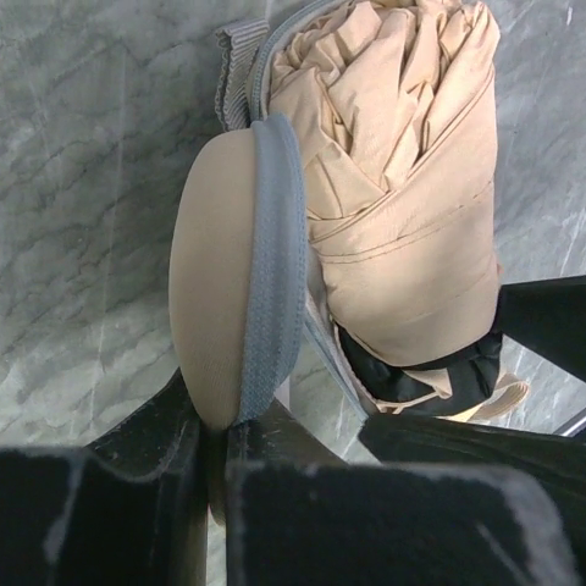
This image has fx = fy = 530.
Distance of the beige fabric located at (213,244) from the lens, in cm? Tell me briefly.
8.9 centimeters.
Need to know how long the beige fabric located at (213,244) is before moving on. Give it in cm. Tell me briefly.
About 5.3 centimeters.
